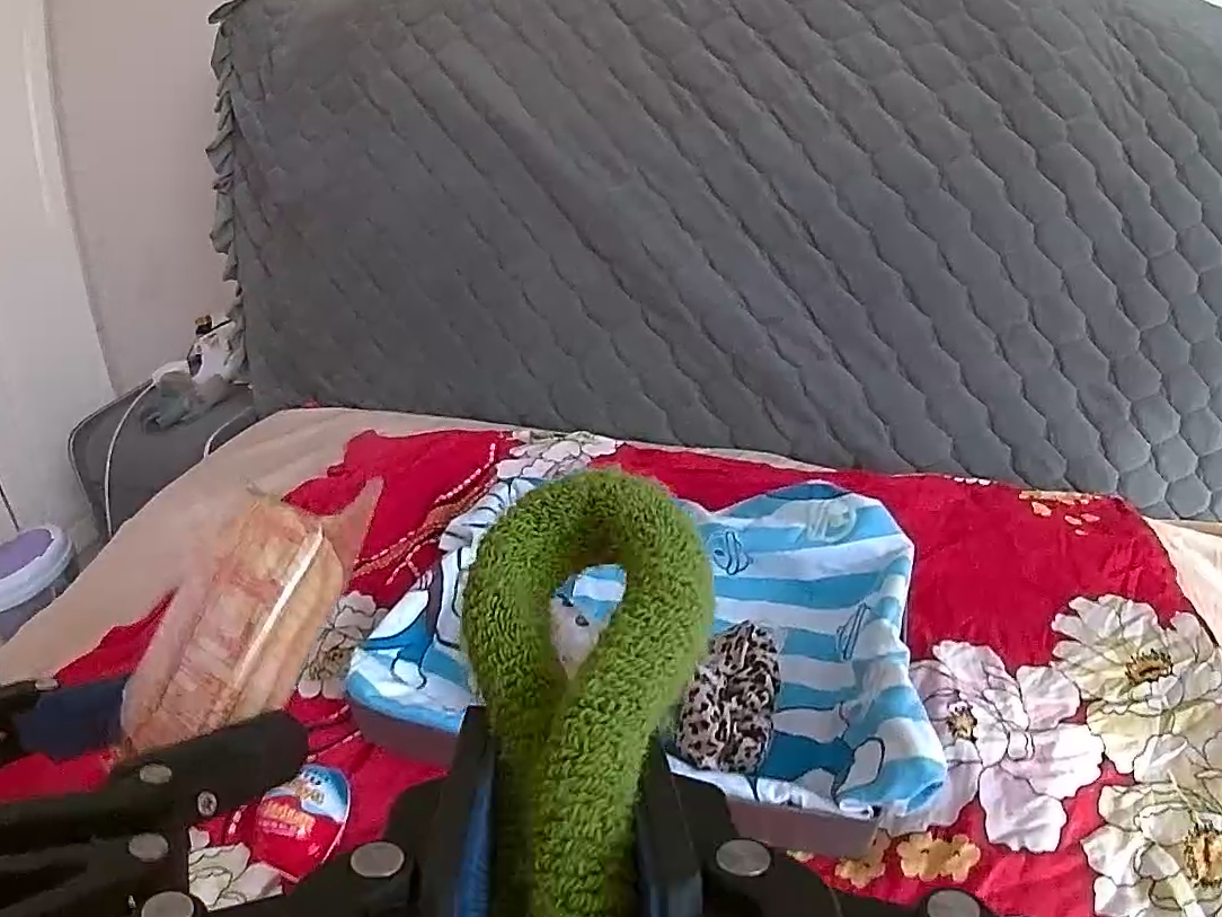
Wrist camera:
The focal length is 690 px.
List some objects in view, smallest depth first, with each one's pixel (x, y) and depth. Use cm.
- leopard print scrunchie: [723, 722], 32.5 cm
- blue striped cloth: [826, 569], 43.7 cm

